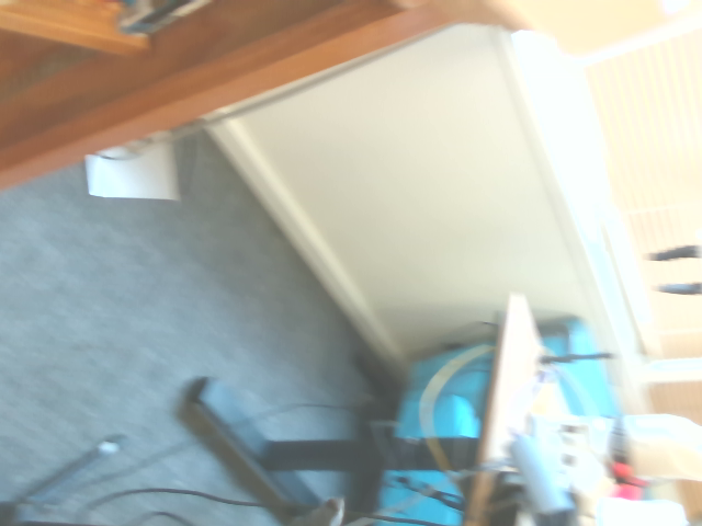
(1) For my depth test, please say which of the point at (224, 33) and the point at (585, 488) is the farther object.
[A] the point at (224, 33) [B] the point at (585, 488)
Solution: B
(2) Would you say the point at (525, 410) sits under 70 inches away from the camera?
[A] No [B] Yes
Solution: B
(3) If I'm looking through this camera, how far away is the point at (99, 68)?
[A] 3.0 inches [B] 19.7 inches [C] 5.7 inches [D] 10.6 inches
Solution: B
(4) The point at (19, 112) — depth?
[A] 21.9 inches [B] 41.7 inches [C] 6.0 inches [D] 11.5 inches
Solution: A
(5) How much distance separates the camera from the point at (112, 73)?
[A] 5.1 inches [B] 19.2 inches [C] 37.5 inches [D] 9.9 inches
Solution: B
